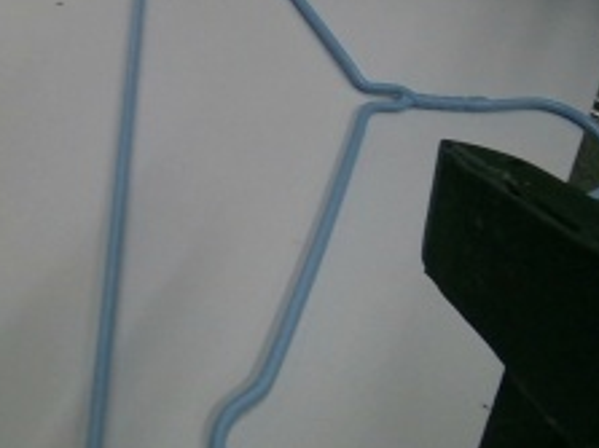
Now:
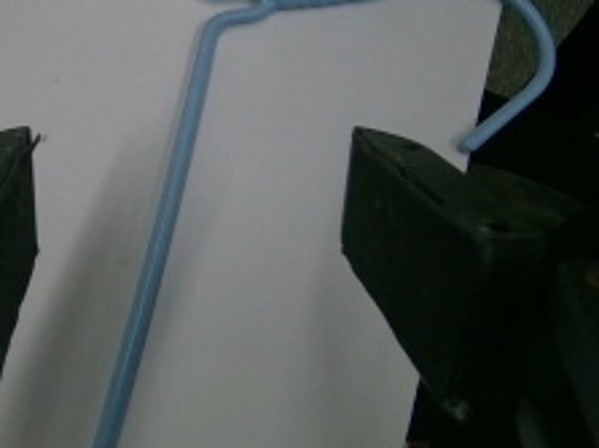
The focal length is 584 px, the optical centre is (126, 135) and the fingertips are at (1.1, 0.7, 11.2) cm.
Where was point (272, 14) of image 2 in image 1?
[409, 109]
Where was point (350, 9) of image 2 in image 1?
[467, 116]
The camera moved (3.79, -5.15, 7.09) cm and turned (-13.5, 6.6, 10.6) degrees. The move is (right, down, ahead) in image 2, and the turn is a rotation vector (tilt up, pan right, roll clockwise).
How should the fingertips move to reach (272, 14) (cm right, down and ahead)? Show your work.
Match in image 1: (409, 109)
Lens distortion: small
Without the rotation = (409, 109) rotated by (13.5, -6.6, -10.6) degrees = (319, -74)
Parallax in y = -74 - 14 = -88 px
Pixels from centre = -74 - 135 = -209 px
Depth = (focal length · move down - pixels from centre · move ahead) / parallax = (584 · (-5.15) - (-209) · 7.09) / (-88) = (-3007.6 - (-1481.81)) / (-88) = -1525.79 / (-88) = 17.3 cm
Right of the camera = (x - centre x) · depth / focal length = (272 - 126) · 17.3 / 584 = 4.3 cm
Down from the camera = (y - centre y) · depth / focal length = (14 - 135) · 17.3 / 584 = -3.6 cm
From the fingertips = (right, down, depth) - fingertips = (4.3, -3.6, 17.3) - (1.1, 0.7, 11.2) = (3.2, -4.3, 6.1) cm
Between the fingers? no
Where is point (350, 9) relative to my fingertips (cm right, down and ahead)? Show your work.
Match in image 1: (467, 116)
Lens distortion: small
Without the rotation = (467, 116) rotated by (13.5, -6.6, -10.6) degrees = (374, -76)
Parallax in y = -76 - 9 = -85 px
Pixels from centre = -76 - 135 = -211 px
Depth = (focal length · move down - pixels from centre · move ahead) / parallax = (584 · (-5.15) - (-211) · 7.09) / (-85) = (-3007.6 - (-1495.99)) / (-85) = -1511.61 / (-85) = 17.8 cm
Right of the camera = (x - centre x) · depth / focal length = (350 - 126) · 17.8 / 584 = 6.8 cm
Down from the camera = (y - centre y) · depth / focal length = (9 - 135) · 17.8 / 584 = -3.8 cm
From the fingertips = (right, down, depth) - fingertips = (6.8, -3.8, 17.8) - (1.1, 0.7, 11.2) = (5.7, -4.5, 6.6) cm
Between the fingers? no
